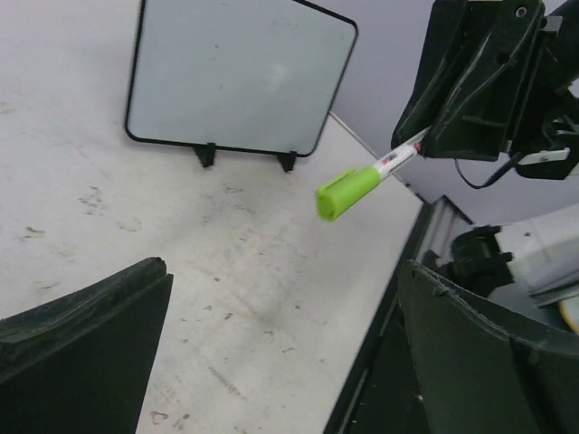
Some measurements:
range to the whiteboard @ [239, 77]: 50 cm
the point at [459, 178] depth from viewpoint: 84 cm
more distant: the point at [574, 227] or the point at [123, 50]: The point at [123, 50]
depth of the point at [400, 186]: 80 cm
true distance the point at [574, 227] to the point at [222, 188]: 46 cm
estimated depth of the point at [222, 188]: 53 cm
